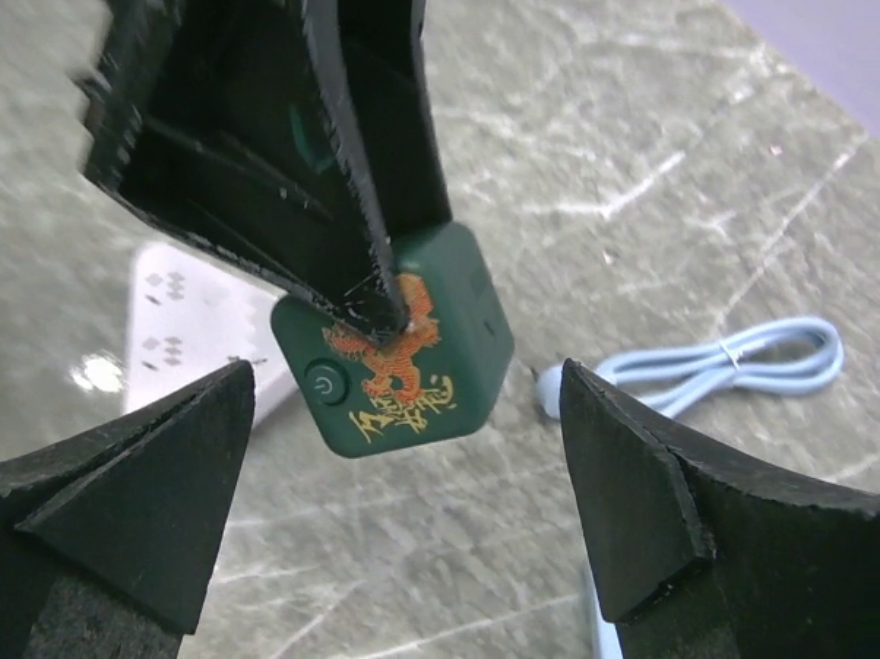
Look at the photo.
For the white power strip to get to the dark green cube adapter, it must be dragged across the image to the right.
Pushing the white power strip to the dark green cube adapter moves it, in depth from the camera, closer
